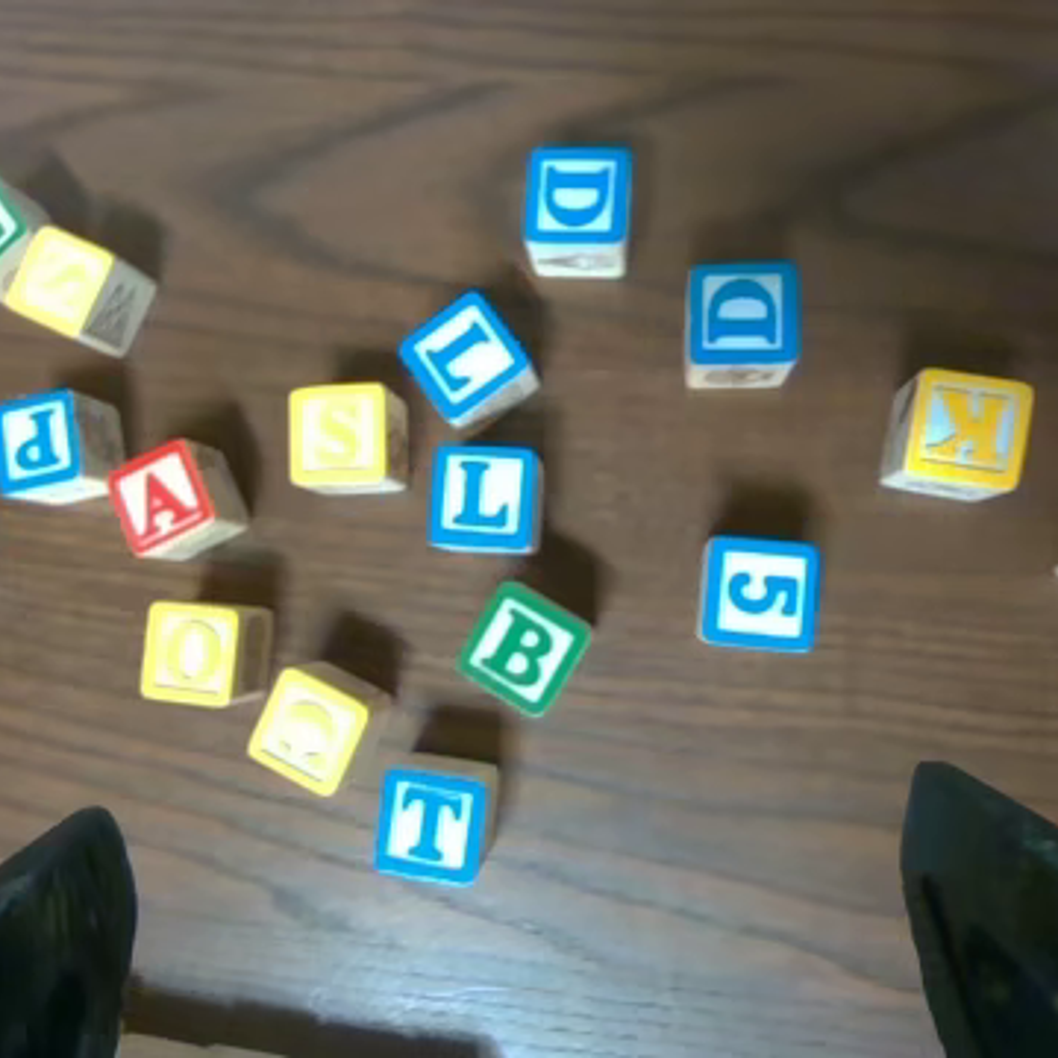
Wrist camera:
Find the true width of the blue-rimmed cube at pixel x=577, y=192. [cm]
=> 3.2 centimetres
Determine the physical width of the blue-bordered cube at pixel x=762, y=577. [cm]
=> 3.1 centimetres
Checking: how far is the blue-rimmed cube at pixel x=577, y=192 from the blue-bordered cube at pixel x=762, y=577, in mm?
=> 126 millimetres
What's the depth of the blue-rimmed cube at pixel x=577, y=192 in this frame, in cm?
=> 28.5 centimetres
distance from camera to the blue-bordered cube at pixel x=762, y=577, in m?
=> 0.267 metres
